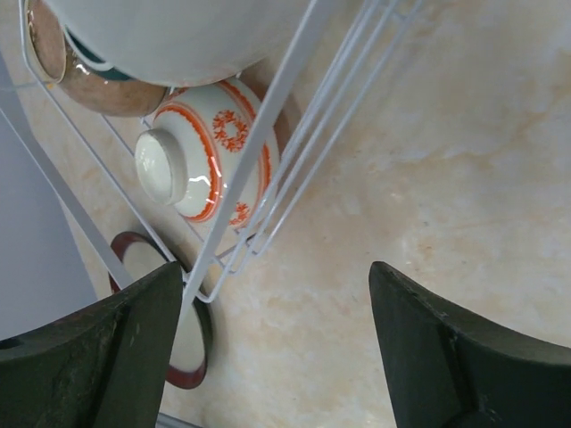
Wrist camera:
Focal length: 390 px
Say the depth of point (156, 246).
44.7 centimetres.
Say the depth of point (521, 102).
18.2 centimetres.
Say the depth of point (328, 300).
30.0 centimetres.
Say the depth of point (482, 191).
20.5 centimetres.
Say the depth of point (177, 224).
41.3 centimetres.
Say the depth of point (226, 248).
36.9 centimetres.
